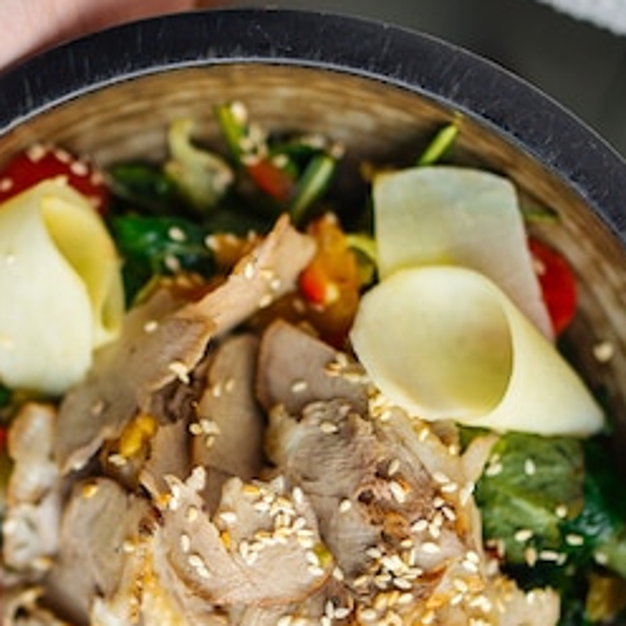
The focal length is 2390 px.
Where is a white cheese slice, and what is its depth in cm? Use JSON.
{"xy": [468, 354], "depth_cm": 47.6}
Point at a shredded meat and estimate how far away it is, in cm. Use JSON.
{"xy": [258, 538], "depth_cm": 46.5}
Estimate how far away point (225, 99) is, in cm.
48.1
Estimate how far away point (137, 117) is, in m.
0.485
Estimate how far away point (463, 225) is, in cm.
47.6
